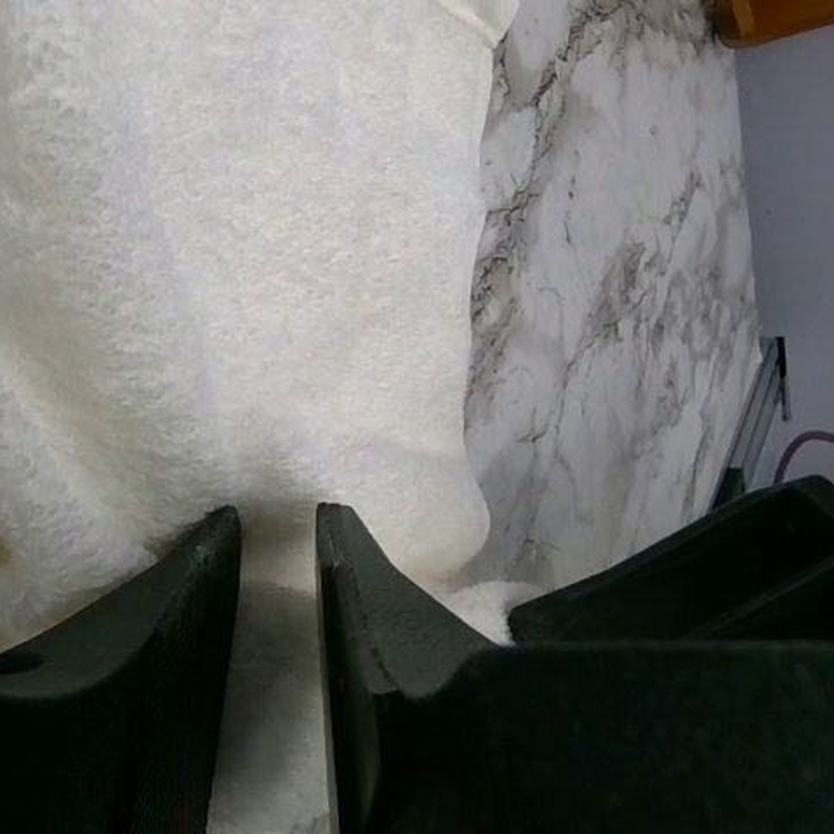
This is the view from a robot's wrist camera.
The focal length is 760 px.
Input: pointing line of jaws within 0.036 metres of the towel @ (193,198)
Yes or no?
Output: No.
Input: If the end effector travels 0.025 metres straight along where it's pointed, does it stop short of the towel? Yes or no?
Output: Yes.
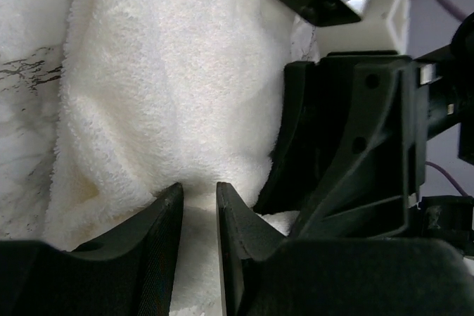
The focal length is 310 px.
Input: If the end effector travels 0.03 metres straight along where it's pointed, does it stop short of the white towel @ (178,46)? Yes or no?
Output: Yes.
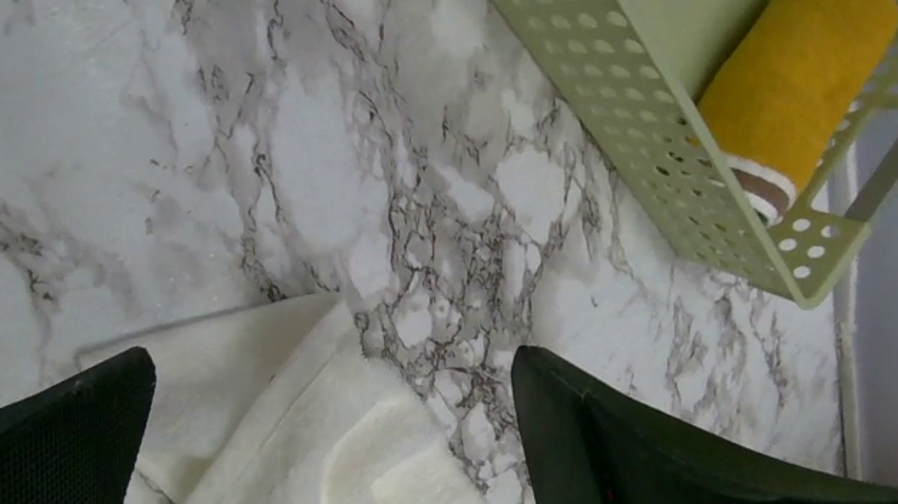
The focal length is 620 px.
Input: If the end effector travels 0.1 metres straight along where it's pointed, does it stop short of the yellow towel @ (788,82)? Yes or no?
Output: Yes.
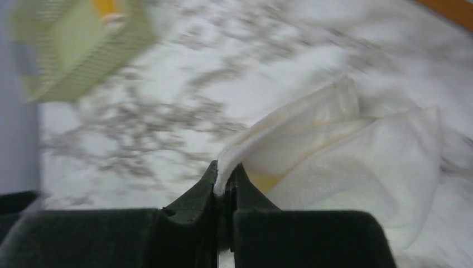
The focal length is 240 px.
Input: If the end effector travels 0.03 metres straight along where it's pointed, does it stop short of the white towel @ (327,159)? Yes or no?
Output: Yes.
